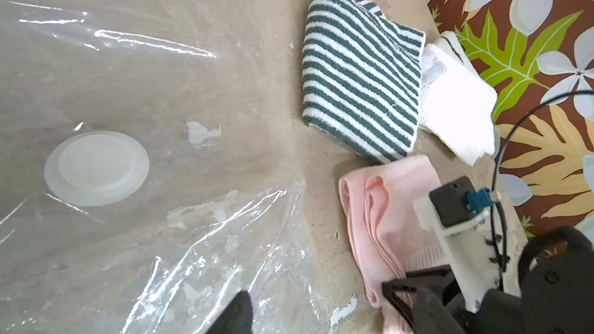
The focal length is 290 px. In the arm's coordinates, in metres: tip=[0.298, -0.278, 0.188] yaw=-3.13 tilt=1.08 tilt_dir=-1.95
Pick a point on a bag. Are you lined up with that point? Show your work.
Bag: at (107, 24)
Spot straight below the gripper: (205, 306)
Gap right in the picture ≈ -0.123 m
Gap up in the picture ≈ 0.204 m
Picture right, in the arm's axes = (cos(yaw), sin(yaw)) = (cos(-3.13), sin(-3.13)) = (-1.000, -0.012)
Picture up, in the arm's axes = (-sin(yaw), cos(yaw)) = (0.012, -1.000)
Move = gap right × picture right + gap up × picture up = -0.123 × (-1.000, -0.012) + 0.204 × (0.012, -1.000) = (0.125, -0.203) m
Goal = tip + move = (0.298, -0.278) + (0.125, -0.203) = (0.423, -0.481) m
Distance to move = √(0.125² + (-0.203)²) = 0.238 m
Lined up (within 0.02 m)? 0.238 ≥ 0.02, so no
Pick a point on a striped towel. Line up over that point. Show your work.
Striped towel: at (356, 69)
Spot straight below the gripper: (205, 306)
Gap right in the picture ≈ 0.130 m
Gap up in the picture ≈ 0.261 m
Picture right, in the arm's axes = (cos(yaw), sin(yaw)) = (cos(-3.13), sin(-3.13)) = (-1.000, -0.012)
Picture up, in the arm's axes = (-sin(yaw), cos(yaw)) = (0.012, -1.000)
Move = gap right × picture right + gap up × picture up = 0.130 × (-1.000, -0.012) + 0.261 × (0.012, -1.000) = (-0.127, -0.263) m
Goal = tip + move = (0.298, -0.278) + (-0.127, -0.263) = (0.171, -0.541) m
Distance to move = √((-0.127)² + (-0.263)²) = 0.292 m
Lined up to begin with (within 0.02 m)? 0.292 ≥ 0.02, so no
